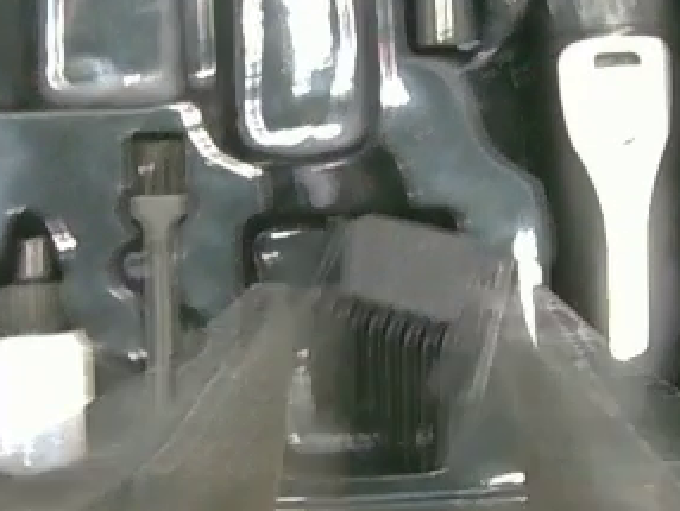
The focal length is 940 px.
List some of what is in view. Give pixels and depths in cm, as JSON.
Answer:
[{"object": "black clipper", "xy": [602, 58], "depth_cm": 21.6}, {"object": "small black guide comb", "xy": [400, 319], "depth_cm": 22.2}]

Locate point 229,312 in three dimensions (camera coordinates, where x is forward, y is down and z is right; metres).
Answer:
(0.220, 0.013, -0.025)

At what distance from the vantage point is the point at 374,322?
0.732 ft

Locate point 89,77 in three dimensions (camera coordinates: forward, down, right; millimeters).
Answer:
(261, -50, -69)

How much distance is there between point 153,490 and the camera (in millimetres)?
73

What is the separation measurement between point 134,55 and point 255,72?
0.037 m

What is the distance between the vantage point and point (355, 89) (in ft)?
0.808

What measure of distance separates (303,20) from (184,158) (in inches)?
2.22

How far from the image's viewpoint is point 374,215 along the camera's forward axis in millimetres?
223

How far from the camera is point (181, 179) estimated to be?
0.726 ft

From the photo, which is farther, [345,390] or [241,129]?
[241,129]

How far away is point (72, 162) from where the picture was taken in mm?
221

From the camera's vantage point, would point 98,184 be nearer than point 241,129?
Yes

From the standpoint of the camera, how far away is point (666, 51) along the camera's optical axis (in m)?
0.216

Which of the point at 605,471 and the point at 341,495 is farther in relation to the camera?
the point at 341,495

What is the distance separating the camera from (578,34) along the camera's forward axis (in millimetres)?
217

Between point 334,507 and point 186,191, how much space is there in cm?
8.0

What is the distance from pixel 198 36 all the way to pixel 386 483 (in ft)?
0.398
